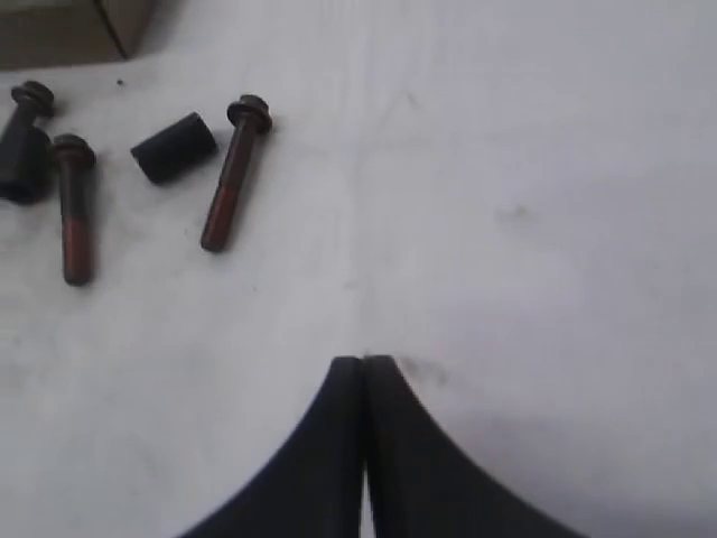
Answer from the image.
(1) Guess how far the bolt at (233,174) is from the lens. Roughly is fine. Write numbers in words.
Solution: twenty-four centimetres
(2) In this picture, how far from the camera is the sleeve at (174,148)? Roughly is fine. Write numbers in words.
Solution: twenty-four centimetres
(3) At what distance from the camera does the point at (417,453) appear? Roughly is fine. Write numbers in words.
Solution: eight centimetres
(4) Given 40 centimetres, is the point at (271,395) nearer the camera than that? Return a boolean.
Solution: true
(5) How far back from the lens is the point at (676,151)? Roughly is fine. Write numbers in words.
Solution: twenty-two centimetres
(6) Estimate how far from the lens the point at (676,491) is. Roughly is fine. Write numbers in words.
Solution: fifteen centimetres
